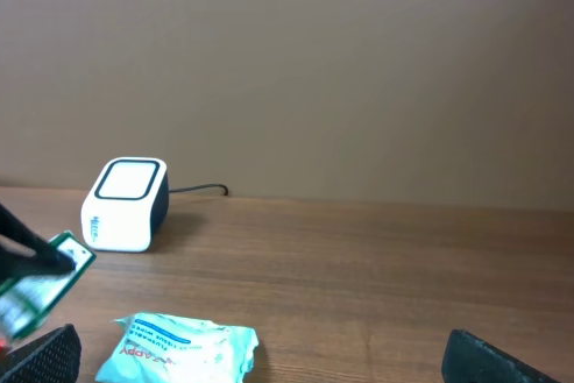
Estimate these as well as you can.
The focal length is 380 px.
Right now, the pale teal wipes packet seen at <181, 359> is 21.7cm from the gripper tips.
